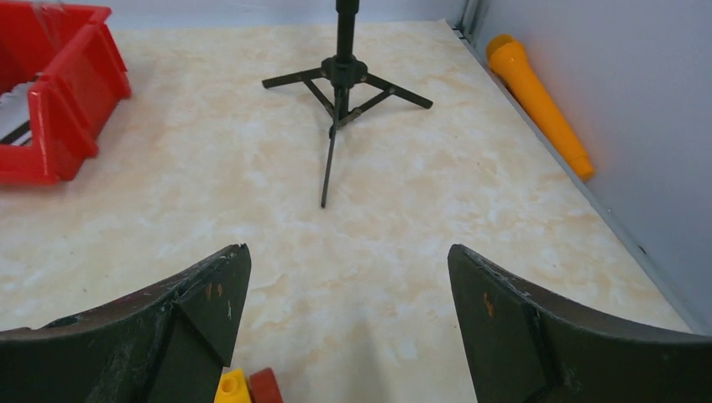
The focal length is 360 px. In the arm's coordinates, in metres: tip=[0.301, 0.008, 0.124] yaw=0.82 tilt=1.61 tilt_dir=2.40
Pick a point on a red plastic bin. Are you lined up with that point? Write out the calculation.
Red plastic bin: at (45, 161)
Spot straight below the gripper: (341, 355)
Gap right in the picture ≈ -0.222 m
Gap up in the picture ≈ 0.115 m
Picture right, in the arm's axes = (cos(yaw), sin(yaw)) = (cos(0.82), sin(0.82)) = (0.682, 0.731)
Picture up, in the arm's axes = (-sin(yaw), cos(yaw)) = (-0.731, 0.682)
Move = gap right · picture right + gap up · picture up = -0.222 · (0.682, 0.731) + 0.115 · (-0.731, 0.682) = (-0.235, -0.084) m
New position = tip + move = (0.301, 0.008) + (-0.235, -0.084) = (0.066, -0.076) m
Length of the move = √((-0.235)² + (-0.084)²) = 0.250 m
Lined up (within 0.02 m)? 0.250 ≥ 0.02, so no
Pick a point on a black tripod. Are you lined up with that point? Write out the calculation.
Black tripod: at (342, 69)
Spot straight below the gripper: (341, 355)
Gap right in the picture ≈ -0.007 m
Gap up in the picture ≈ 0.215 m
Picture right, in the arm's axes = (cos(yaw), sin(yaw)) = (cos(0.82), sin(0.82)) = (0.682, 0.731)
Picture up, in the arm's axes = (-sin(yaw), cos(yaw)) = (-0.731, 0.682)
Move = gap right · picture right + gap up · picture up = -0.007 · (0.682, 0.731) + 0.215 · (-0.731, 0.682) = (-0.162, 0.142) m
New position = tip + move = (0.301, 0.008) + (-0.162, 0.142) = (0.139, 0.150) m
Length of the move = √((-0.162)² + 0.142²) = 0.215 m
Lined up (within 0.02 m)? 0.215 ≥ 0.02, so no
